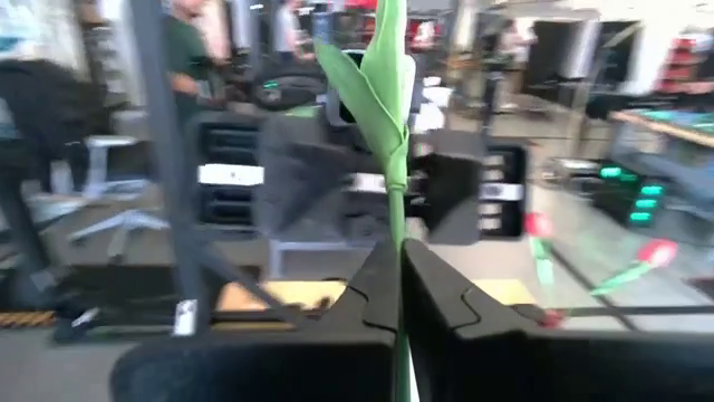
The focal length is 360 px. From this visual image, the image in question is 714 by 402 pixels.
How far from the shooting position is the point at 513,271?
2.387 metres

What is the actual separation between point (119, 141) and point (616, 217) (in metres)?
3.839

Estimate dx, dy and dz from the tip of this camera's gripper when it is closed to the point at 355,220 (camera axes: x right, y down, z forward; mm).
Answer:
(-11, -8, 77)

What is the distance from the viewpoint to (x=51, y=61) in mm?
2114

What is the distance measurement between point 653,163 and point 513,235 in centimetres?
368.7

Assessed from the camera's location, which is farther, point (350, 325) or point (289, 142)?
point (289, 142)

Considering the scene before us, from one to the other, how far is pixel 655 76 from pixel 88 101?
15.758 ft

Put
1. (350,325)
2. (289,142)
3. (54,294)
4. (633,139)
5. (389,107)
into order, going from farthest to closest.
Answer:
(633,139) > (54,294) > (289,142) > (389,107) > (350,325)

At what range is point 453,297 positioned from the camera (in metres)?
0.069

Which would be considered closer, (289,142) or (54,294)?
(289,142)

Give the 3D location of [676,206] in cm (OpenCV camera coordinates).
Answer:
(267.5, 5.4, 299.1)

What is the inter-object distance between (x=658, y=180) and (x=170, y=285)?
3645mm

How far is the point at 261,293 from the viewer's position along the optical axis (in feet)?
2.314

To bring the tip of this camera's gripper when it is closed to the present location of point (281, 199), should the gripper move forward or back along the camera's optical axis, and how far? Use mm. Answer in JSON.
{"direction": "forward", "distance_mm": 69}

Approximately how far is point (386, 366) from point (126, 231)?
3.064 m

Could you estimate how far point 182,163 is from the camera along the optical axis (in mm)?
576

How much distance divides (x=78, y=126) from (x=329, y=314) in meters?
2.588

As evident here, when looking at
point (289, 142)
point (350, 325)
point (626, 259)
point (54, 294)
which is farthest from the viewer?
point (626, 259)

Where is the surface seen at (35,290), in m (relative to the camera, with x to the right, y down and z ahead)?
(-0.578, 0.165, 0.649)

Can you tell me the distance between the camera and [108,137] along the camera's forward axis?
2170mm

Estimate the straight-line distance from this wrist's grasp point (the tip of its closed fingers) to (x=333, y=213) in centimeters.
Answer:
7.9

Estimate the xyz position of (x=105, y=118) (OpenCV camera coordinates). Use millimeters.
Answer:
(-1627, -524, 2340)

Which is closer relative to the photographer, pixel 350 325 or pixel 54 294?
pixel 350 325

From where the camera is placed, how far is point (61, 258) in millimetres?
2316

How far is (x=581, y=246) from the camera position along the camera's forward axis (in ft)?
8.973

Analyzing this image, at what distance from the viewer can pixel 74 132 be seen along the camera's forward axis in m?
2.021

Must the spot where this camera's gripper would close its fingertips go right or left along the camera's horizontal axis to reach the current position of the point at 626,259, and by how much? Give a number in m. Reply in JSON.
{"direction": "right", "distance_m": 1.953}
